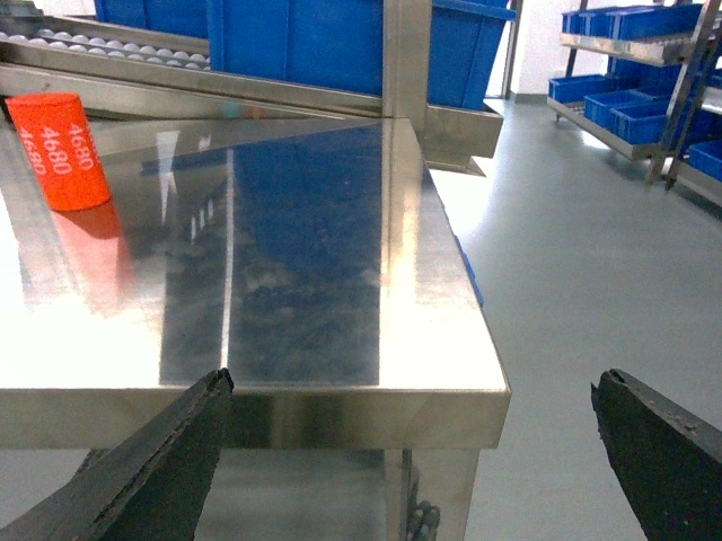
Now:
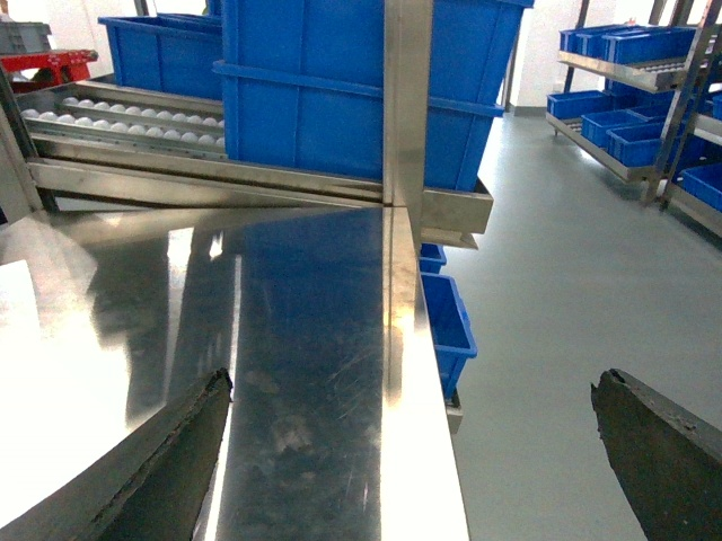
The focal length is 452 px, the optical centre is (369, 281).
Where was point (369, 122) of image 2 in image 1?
[367, 28]
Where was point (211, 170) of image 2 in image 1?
[193, 81]
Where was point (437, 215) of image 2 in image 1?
[441, 136]
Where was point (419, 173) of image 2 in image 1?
[421, 79]
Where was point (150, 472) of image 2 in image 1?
on the gripper
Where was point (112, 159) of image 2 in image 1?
[83, 67]
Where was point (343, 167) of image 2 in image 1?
[339, 82]
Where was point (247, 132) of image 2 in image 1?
[234, 41]
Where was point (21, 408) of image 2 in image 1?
out of view
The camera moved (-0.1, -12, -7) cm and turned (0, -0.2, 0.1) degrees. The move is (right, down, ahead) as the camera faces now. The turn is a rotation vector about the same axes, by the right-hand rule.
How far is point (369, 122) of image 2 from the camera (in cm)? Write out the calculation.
Same point in image 1: (367, 28)
Lens distortion: small
With the camera's turn undone = (367, 28) rotated by (0, 0.2, -0.1) degrees = (368, 28)
Shift in y = 28 - 122 = -94 px
Pixels from centre = 28 - 281 = -253 px
Depth = (focal length * move down - pixels from centre * move ahead) / shift = (452 * (-12) - (-253) * (-7)) / (-94) = (-5424 - 1771) / (-94) = -7195 / (-94) = 76.5 cm
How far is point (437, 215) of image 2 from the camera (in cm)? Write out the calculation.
Same point in image 1: (441, 136)
Lens distortion: small
With the camera's turn undone = (441, 136) rotated by (0, 0.2, -0.1) degrees = (442, 136)
Shift in y = 136 - 215 = -79 px
Pixels from centre = 136 - 281 = -145 px
Depth = (focal length * move down - pixels from centre * move ahead) / shift = (452 * (-12) - (-145) * (-7)) / (-79) = (-5424 - 1015) / (-79) = -6439 / (-79) = 81.5 cm
